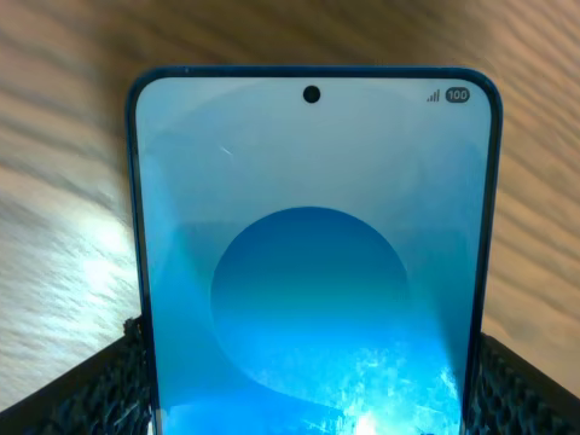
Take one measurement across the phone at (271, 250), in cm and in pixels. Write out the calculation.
Actual size ≈ 7.4 cm
Opposite edges: (137, 250), (488, 250)
Size in the image = 488 - 137 = 351 px
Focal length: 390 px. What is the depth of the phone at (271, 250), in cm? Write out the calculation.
Distance from the camera = focal length * actual size / size in the image = 390 * 7.4 / 351 = 8.2 cm
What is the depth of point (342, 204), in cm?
8.1
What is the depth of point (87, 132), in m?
0.116
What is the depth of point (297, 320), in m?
0.086
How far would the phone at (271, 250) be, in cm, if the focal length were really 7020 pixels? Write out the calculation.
Distance from the camera = focal length * actual size / size in the image = 7020 * 7.4 / 351 = 148.0 cm
